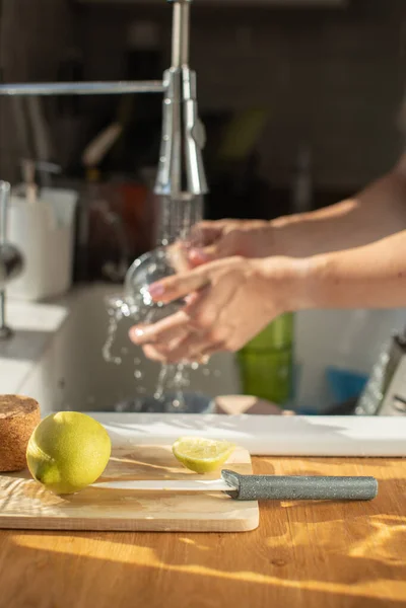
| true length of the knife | 0.2 metres |
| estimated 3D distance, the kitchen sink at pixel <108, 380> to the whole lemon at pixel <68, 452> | 0.8 metres |
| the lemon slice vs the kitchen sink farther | The kitchen sink |
